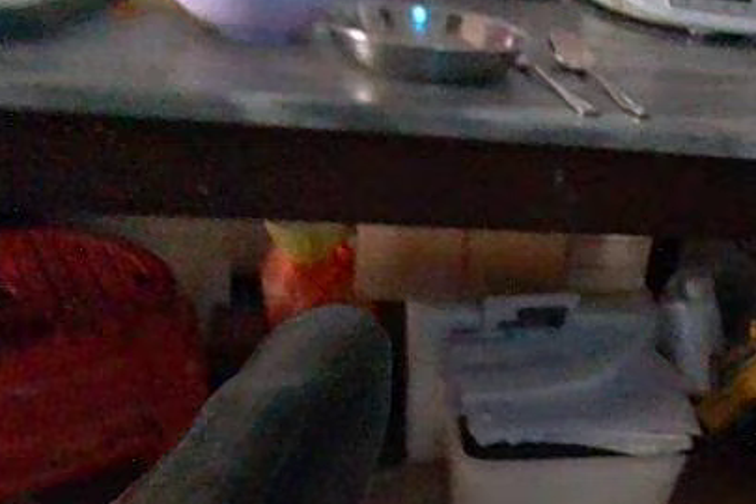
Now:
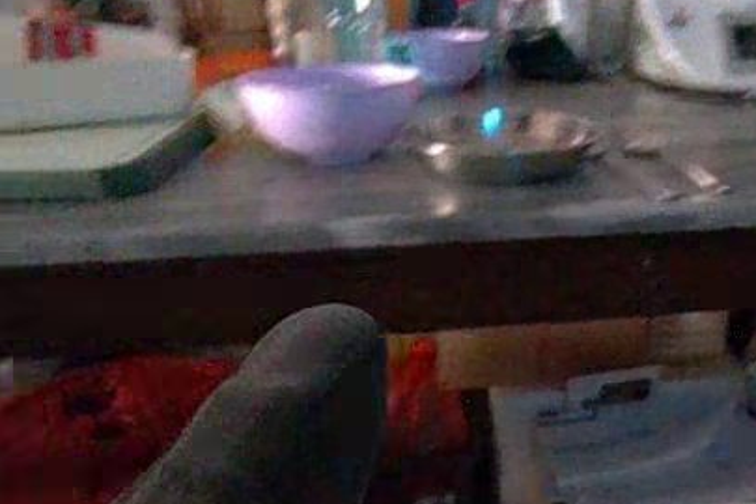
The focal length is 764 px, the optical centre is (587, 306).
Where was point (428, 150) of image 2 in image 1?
[349, 35]
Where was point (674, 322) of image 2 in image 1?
[596, 253]
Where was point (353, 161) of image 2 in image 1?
[272, 39]
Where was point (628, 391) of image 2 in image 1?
[543, 316]
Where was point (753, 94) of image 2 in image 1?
[696, 31]
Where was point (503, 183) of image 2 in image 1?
[424, 79]
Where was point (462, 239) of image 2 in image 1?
[373, 129]
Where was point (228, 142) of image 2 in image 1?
[137, 1]
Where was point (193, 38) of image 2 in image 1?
out of view
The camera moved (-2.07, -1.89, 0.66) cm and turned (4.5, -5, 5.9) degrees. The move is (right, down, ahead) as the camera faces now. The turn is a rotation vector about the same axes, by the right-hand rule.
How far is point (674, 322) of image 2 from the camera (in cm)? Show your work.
Match in image 1: (596, 253)
Lens distortion: small
Without the rotation = (596, 253) rotated by (-4.5, 5, -5.9) degrees = (660, 309)
Shift in x = 660 - 674 = -14 px
Pixels from centre = 660 - 587 = 73 px
Depth = (focal length * move right - pixels from centre * move ahead) / shift = (764 * (-2.07) - 73 * 0.66) / (-14) = (-1581.48 - 48.18) / (-14) = -1629.66 / (-14) = 116.4 cm
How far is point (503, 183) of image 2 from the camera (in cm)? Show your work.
Match in image 1: (424, 79)
Lens distortion: small
Without the rotation = (424, 79) rotated by (-4.5, 5, -5.9) degrees = (476, 160)
Shift in x = 476 - 503 = -27 px
Pixels from centre = 476 - 587 = -111 px
Depth = (focal length * move right - pixels from centre * move ahead) / shift = (764 * (-2.07) - (-111) * 0.66) / (-27) = (-1581.48 - (-73.26)) / (-27) = -1508.22 / (-27) = 55.9 cm
